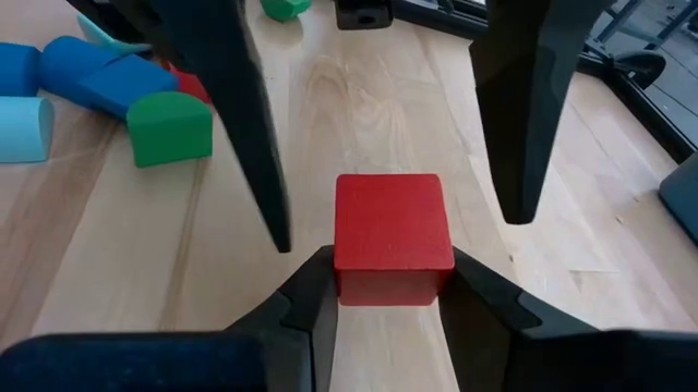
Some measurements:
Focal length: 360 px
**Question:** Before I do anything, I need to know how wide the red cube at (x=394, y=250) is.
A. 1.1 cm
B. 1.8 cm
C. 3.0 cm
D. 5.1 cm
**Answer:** C

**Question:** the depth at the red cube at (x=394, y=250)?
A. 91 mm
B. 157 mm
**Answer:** A

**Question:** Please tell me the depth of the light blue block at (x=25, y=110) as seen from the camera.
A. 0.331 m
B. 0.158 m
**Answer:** B

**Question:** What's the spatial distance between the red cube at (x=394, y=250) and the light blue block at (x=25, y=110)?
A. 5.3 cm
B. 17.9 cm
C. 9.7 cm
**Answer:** B

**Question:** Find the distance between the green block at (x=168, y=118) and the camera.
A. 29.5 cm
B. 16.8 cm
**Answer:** B

